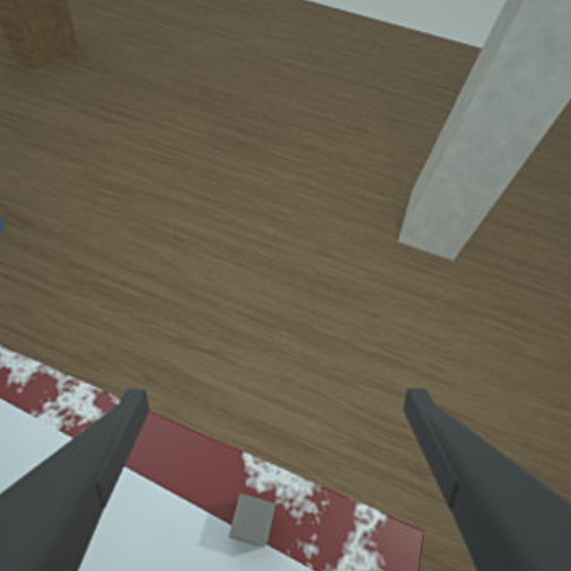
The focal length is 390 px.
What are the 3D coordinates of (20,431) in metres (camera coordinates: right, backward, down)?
(-0.229, -0.313, 0.125)

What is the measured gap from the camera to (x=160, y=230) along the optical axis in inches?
68.88

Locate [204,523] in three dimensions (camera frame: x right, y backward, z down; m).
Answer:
(-0.065, -0.291, 0.190)

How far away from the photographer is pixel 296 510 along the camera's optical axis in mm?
308

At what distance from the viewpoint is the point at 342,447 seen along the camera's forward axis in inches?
49.03

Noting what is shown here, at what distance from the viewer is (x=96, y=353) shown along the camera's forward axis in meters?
1.329

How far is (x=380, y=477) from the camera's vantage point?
3.940 feet

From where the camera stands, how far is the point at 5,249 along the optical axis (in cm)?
155.8

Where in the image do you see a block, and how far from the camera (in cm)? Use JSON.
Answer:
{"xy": [251, 521], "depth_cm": 27.2}

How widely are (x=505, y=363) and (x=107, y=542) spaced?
5.371 feet

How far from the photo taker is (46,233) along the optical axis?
5.390 ft

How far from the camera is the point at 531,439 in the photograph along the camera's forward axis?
1.363 m
